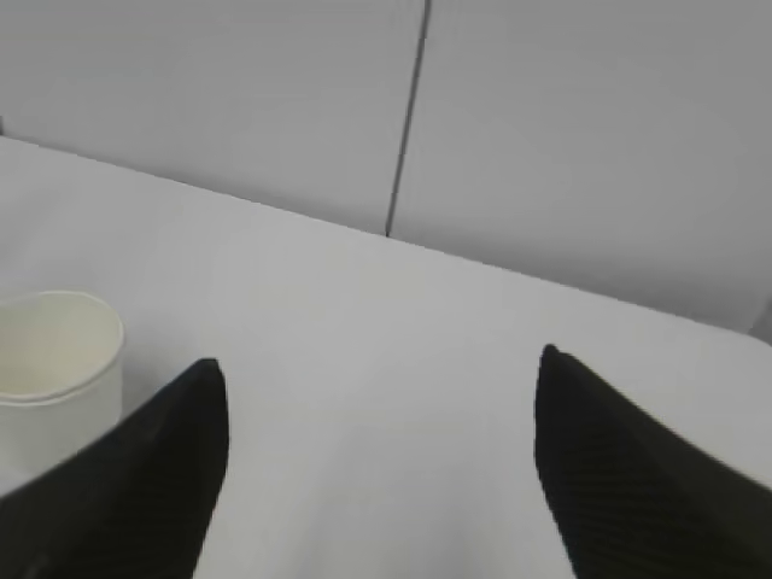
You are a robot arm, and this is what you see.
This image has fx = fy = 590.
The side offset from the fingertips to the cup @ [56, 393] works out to 5.8 in to the left.
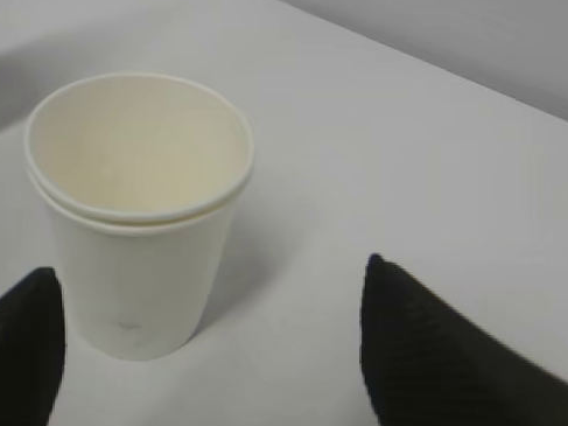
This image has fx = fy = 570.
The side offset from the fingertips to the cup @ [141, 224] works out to 0.8 in to the left.
